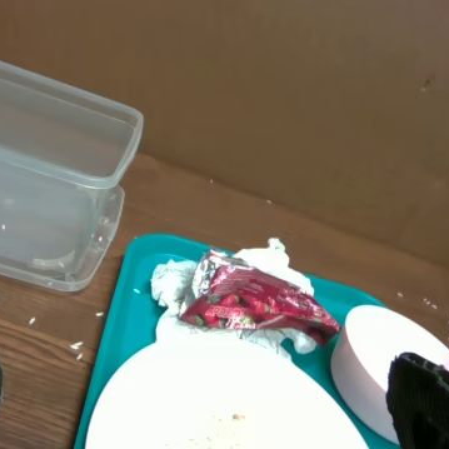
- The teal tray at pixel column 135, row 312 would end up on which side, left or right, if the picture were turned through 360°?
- left
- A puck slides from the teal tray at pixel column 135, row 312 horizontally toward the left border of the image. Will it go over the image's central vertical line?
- no
